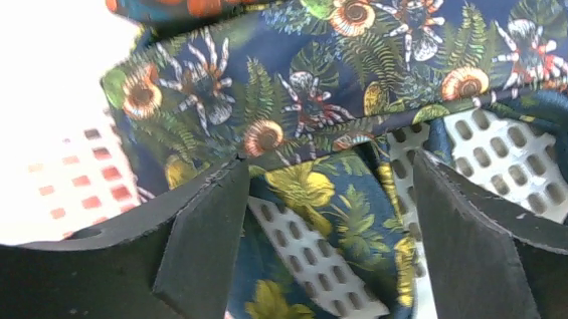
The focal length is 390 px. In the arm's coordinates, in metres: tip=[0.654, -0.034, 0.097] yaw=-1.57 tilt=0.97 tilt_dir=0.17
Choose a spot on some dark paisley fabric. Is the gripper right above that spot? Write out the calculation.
Dark paisley fabric: at (320, 17)
Going straight down, the gripper lands at: (345, 158)
Gap right in the image: about -0.005 m
Gap up in the image: about 0.058 m
Image right, in the arm's axes = (cos(yaw), sin(yaw)) = (cos(-1.57), sin(-1.57)) = (0.001, -1.000)
Image up, in the arm's axes = (-sin(yaw), cos(yaw)) = (1.000, 0.001)
Move = gap right * image right + gap up * image up = -0.005 * (0.001, -1.000) + 0.058 * (1.000, 0.001) = (0.058, 0.005) m
Target = tip + move = (0.654, -0.034) + (0.058, 0.005) = (0.712, -0.029) m
Length of the move = sqrt(0.058^2 + 0.005^2) = 0.058 m
Lined up (within 0.02 m)? 0.058 >= 0.02, so no
